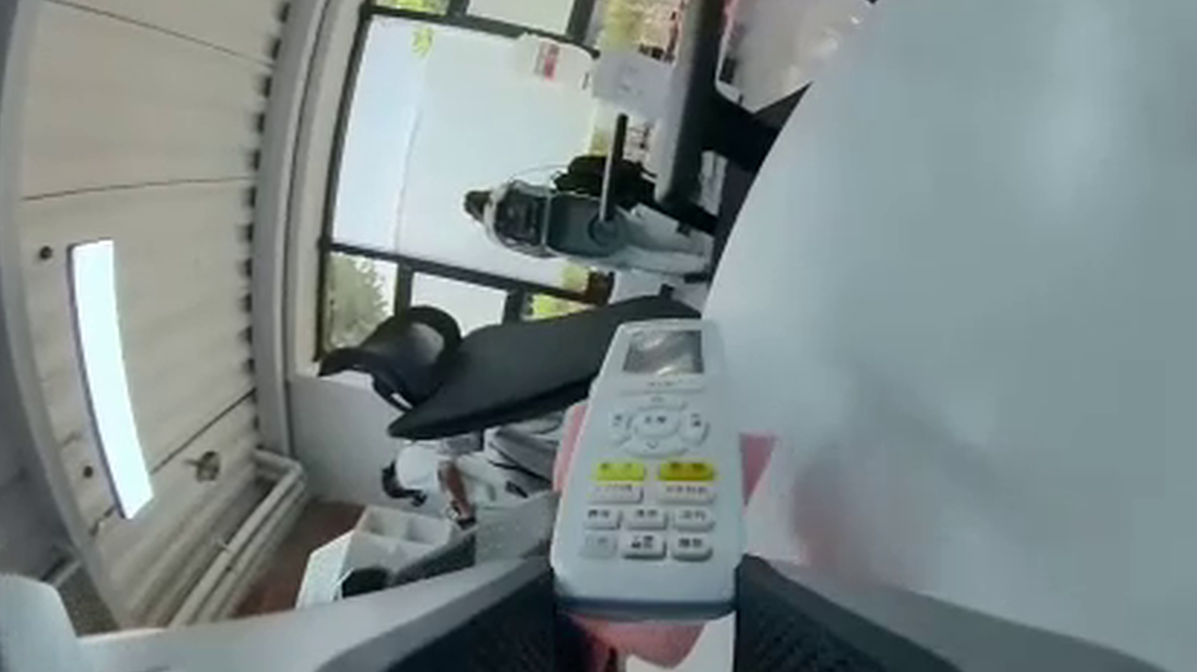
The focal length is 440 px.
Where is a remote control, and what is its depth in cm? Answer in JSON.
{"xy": [650, 511], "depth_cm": 10.2}
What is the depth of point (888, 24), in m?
0.182
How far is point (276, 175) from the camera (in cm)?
241.4
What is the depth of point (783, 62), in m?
1.956
